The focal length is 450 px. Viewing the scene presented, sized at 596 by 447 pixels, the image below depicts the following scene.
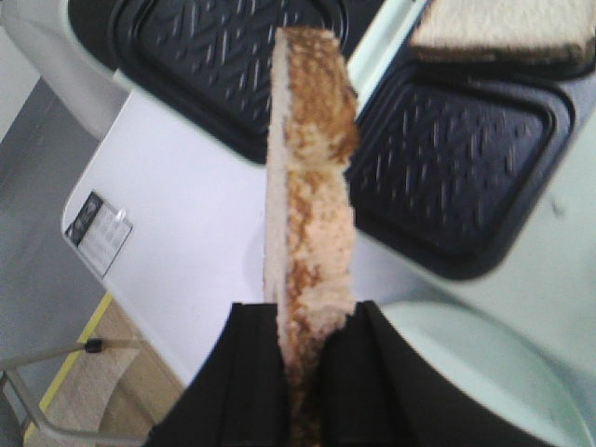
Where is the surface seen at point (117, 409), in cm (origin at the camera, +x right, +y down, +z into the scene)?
(-67.2, 71.3, 168.0)

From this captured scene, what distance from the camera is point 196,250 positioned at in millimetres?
454

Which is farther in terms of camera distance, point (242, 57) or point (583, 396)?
point (242, 57)

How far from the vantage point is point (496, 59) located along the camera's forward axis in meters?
0.277

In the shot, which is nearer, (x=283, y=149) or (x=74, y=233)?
(x=283, y=149)

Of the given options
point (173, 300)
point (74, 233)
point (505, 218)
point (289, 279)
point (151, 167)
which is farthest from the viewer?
point (74, 233)

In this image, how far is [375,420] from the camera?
0.260 ft

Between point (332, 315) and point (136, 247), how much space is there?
1.502 feet

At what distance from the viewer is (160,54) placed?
26.1cm

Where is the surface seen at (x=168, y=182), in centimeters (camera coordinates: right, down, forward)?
(-15.2, -3.5, 51.8)

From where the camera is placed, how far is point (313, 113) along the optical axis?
85 millimetres

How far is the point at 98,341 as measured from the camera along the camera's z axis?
184.1 centimetres

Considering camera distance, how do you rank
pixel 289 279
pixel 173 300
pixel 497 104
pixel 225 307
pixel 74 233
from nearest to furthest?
pixel 289 279 < pixel 497 104 < pixel 225 307 < pixel 173 300 < pixel 74 233

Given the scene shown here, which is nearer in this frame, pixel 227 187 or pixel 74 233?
pixel 227 187

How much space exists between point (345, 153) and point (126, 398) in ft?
6.037

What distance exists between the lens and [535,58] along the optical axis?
0.260 m

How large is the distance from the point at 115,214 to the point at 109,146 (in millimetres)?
113

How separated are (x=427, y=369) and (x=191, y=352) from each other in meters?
0.361

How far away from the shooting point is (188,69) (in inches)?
10.64

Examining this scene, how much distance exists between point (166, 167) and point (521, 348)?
41.3 centimetres

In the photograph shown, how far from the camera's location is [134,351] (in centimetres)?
171.8

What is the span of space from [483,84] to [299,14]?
12.6 cm

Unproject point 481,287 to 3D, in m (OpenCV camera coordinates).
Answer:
(0.093, 0.038, 0.236)
